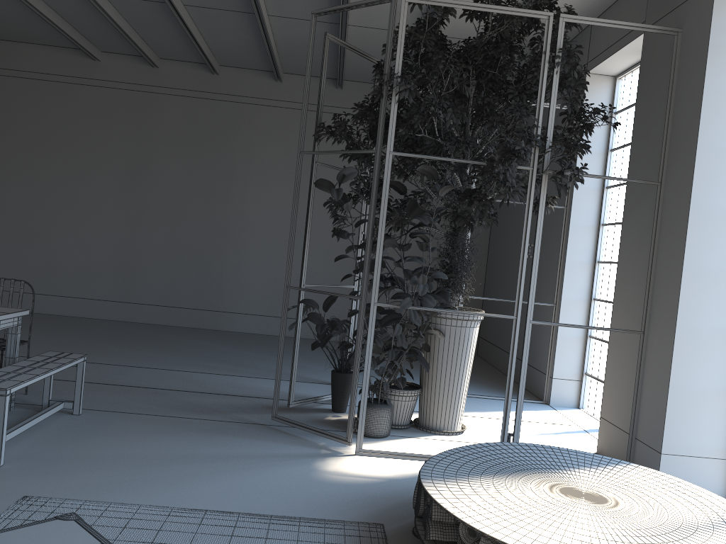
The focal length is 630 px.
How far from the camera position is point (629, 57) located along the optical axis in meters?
6.39

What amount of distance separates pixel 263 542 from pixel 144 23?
7.62 meters

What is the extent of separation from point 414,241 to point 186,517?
7.62 metres

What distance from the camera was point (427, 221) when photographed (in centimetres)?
457

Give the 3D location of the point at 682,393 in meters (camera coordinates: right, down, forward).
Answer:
(2.23, 0.85, 4.39)

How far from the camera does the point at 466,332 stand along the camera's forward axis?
5.43m

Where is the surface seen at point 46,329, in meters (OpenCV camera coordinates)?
(-4.41, 0.80, 8.76)

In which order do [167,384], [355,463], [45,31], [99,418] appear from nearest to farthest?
[355,463] < [99,418] < [167,384] < [45,31]

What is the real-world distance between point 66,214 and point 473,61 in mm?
7642

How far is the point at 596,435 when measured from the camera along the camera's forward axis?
5972 millimetres

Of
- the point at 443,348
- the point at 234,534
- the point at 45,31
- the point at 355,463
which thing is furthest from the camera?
the point at 45,31

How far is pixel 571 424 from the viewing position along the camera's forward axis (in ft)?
20.8

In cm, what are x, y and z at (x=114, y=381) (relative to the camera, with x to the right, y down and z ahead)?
(-244, 108, 618)

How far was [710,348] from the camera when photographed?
14.4ft

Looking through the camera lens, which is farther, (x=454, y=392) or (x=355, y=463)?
(x=454, y=392)

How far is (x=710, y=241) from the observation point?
4.37 metres

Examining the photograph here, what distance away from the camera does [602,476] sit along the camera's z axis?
3.58m

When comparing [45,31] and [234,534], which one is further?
[45,31]

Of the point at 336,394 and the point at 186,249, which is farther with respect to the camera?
the point at 186,249

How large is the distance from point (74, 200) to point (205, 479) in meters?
7.73

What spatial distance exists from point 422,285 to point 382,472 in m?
1.34

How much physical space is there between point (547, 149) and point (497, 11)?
108cm

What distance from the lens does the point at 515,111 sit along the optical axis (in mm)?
5032
